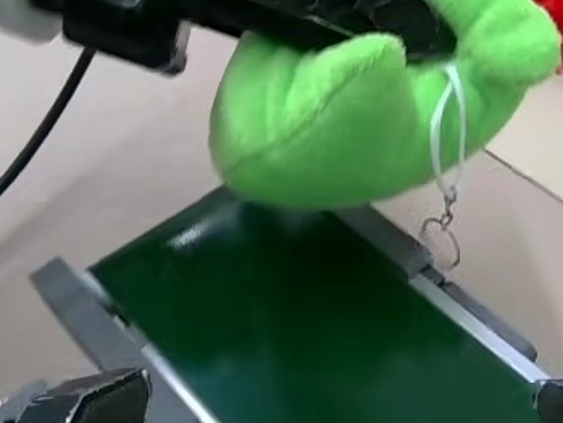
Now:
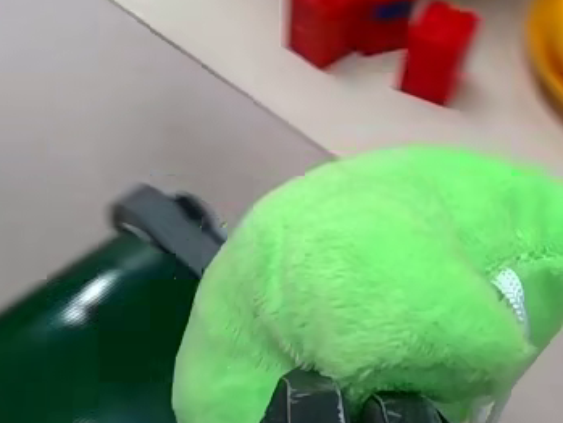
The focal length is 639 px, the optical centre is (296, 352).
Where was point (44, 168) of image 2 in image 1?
[181, 132]
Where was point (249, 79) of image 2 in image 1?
hidden
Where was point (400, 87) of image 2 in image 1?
hidden
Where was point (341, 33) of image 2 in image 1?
hidden
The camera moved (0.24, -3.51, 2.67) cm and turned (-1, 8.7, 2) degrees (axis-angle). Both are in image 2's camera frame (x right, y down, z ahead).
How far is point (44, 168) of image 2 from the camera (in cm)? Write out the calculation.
Same point in image 1: (181, 132)
Lens distortion: small
With the camera's turn undone = (181, 132) rotated by (1, -8.7, -2) degrees = (68, 116)
Shift in y = 116 - 168 = -52 px
Pixels from centre = 116 - 352 = -236 px
Depth = (focal length * move down - pixels from centre * move ahead) / shift = (639 * (-3.51) - (-236) * 2.67) / (-52) = (-2242.89 - (-630.12)) / (-52) = -1612.77 / (-52) = 31.0 cm
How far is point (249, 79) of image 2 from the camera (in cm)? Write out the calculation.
Same point in image 1: hidden, so can't triangulate
Estimated depth: about 35.8 cm
